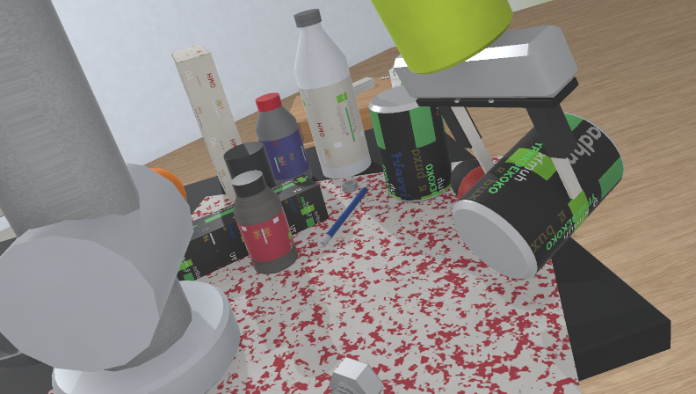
1. i need the depth for point (364, 83)
Use millimeters.
2131
2. The pen at pixel (344, 216) from the can at pixel (410, 146), distance, in millimeters?
104
3. Estimate how far point (364, 83) lies from the bottle at pixel (281, 139) in the physical scene. Use millimeters.
1487
4. What's the length of the vector from point (663, 129) to point (237, 215), in millimeters?
2504
5. Let me know the depth of the bottle at pixel (281, 139). Use millimeters.
693
6. Relative to the camera, is point (259, 264) farther off than point (344, 120)? (yes/no)
No.
7. What depth does the camera see the pen at pixel (344, 216) at, in millimeters?
612
